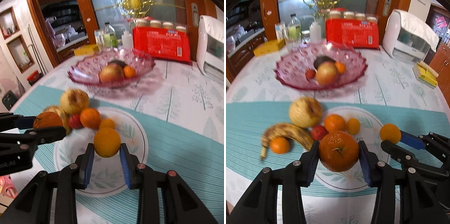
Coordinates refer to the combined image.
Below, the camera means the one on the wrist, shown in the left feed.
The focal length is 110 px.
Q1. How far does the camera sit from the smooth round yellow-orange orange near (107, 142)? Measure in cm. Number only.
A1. 10.5

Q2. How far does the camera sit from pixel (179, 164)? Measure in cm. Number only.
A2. 14.8

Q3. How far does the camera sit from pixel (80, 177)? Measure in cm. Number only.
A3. 6.5

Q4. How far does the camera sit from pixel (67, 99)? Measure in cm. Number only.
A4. 22.0

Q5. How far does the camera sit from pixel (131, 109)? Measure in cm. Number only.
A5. 25.1

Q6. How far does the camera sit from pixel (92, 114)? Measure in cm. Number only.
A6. 21.3

